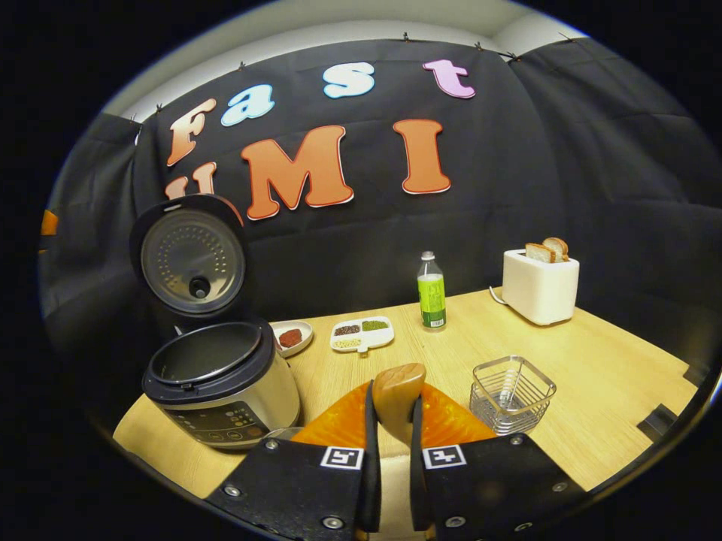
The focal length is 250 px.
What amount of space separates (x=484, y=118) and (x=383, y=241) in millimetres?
660

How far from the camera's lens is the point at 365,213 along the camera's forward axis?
73.8 centimetres

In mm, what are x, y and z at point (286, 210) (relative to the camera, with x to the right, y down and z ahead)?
(-249, -224, 743)

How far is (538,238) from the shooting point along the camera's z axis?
0.726 m

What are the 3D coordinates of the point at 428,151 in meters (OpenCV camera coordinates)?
(0.207, -0.446, 0.677)

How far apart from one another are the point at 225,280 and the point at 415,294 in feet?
1.982

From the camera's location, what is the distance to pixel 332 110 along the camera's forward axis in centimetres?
64.7

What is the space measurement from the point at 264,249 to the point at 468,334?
2.274ft

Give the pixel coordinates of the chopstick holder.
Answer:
[512, 394]

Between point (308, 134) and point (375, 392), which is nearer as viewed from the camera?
point (375, 392)

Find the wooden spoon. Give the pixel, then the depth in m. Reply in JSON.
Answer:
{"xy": [398, 392], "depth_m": 0.103}

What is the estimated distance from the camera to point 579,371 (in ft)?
0.764

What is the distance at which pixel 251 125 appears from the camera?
662 millimetres

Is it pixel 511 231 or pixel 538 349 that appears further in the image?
pixel 511 231

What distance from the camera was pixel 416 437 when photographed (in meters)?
0.073

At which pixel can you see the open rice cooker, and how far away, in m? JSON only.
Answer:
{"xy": [218, 375], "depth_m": 0.211}

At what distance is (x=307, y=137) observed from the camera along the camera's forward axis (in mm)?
674

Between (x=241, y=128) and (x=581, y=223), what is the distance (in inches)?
52.13

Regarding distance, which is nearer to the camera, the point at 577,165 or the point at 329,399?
the point at 329,399

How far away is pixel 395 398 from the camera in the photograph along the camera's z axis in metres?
0.103
